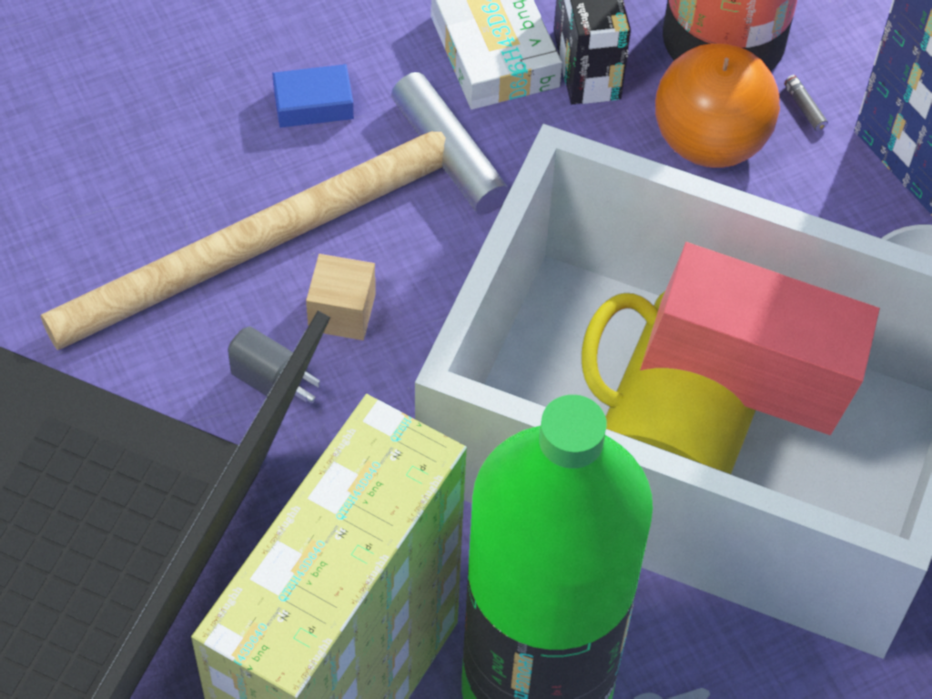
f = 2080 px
Guess how far the point at 430,96 is from the lens. Reply in plain English. The camera's distance to the point at 430,96 comes out to 1.40 meters.
Guess how far the block near 764,337 is from the lens. Reply in plain English. The camera's distance to the block near 764,337 comes out to 1.19 meters.
Guess how far the cube near 342,295 is from the lens. Reply in plain English. The camera's distance to the cube near 342,295 comes out to 1.31 meters.
Guess how far the point at 566,188 is from the lens. Reply in plain English. The camera's distance to the point at 566,188 comes out to 1.30 meters.
Guess how far the point at 424,232 is from the lens. Reply in plain English. The camera's distance to the point at 424,232 comes out to 1.38 meters.
